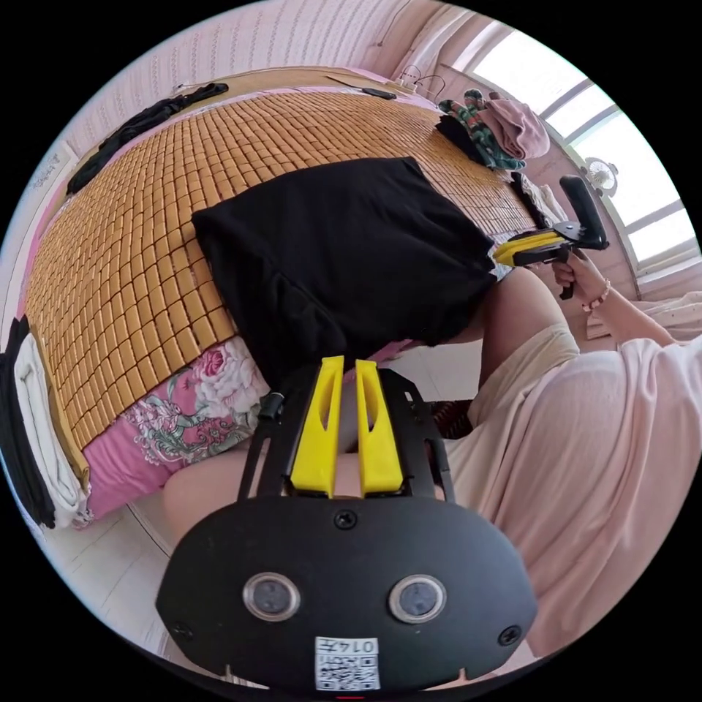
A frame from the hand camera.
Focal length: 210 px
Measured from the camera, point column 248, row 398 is nineteen centimetres away.
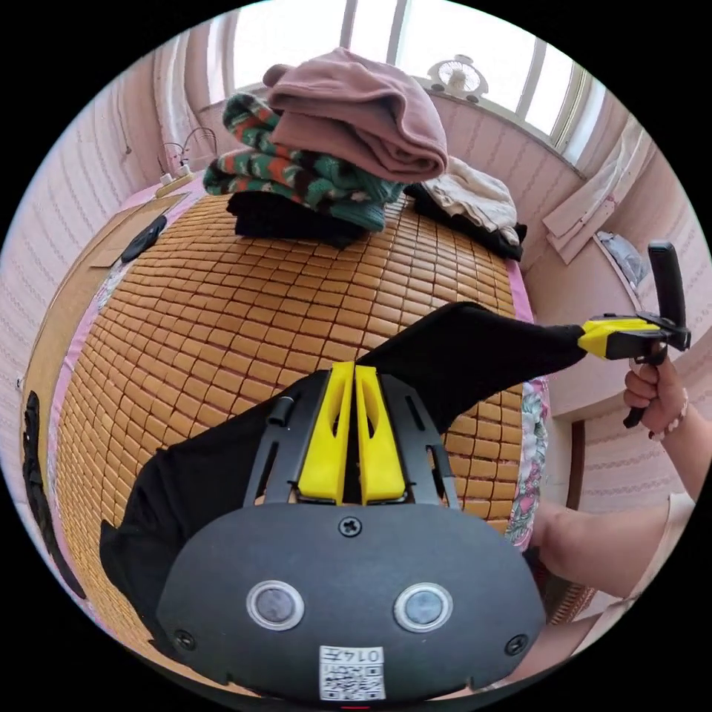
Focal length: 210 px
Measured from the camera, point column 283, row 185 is twenty-two centimetres away.
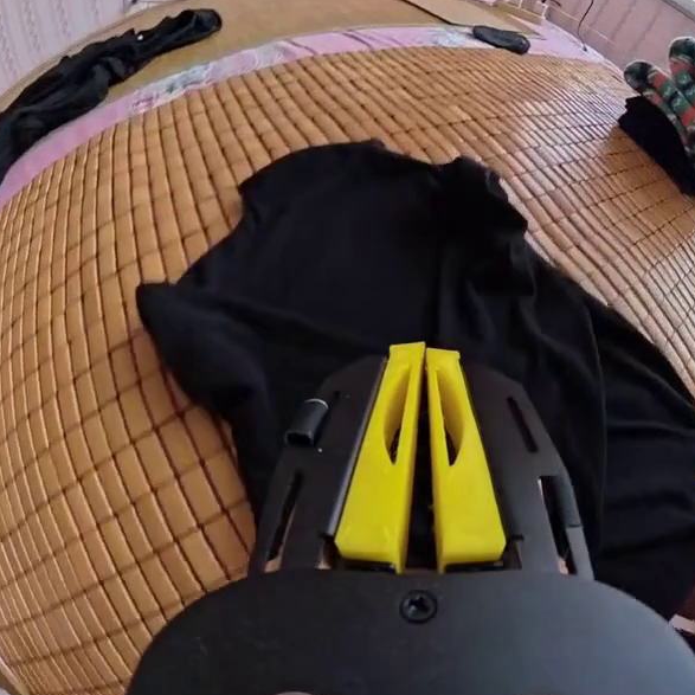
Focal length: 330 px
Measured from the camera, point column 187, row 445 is twenty-two centimetres away.
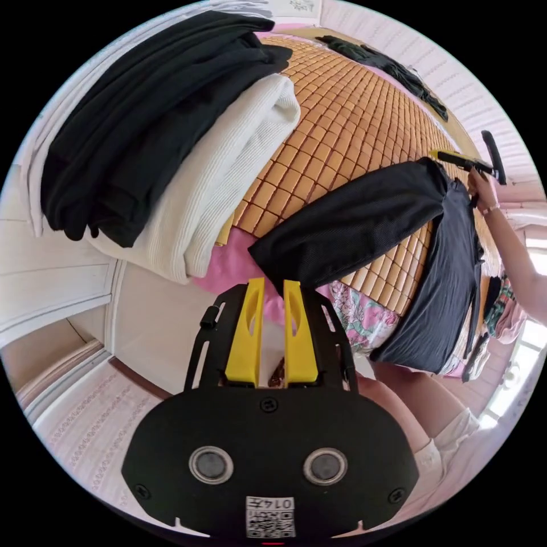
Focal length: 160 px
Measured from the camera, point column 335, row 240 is twenty-two centimetres away.
